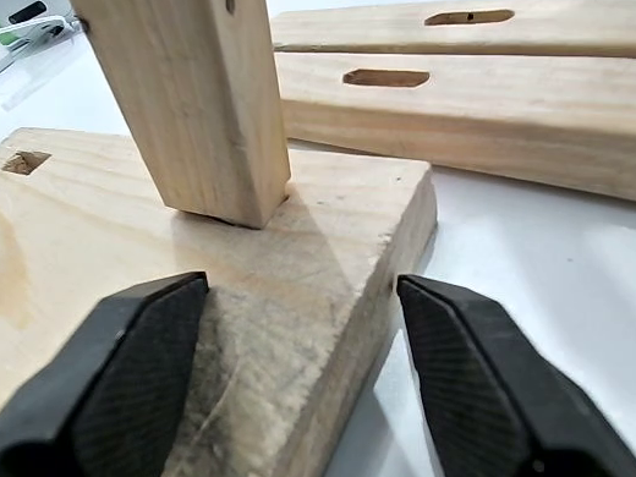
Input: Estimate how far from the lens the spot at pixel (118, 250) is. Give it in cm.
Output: 11.9 cm
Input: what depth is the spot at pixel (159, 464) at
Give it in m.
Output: 0.066 m
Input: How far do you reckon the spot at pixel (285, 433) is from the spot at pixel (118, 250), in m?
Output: 0.085 m
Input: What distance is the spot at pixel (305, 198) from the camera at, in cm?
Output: 11.1 cm
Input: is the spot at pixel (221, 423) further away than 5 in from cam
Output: No
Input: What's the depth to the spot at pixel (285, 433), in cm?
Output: 6.9 cm
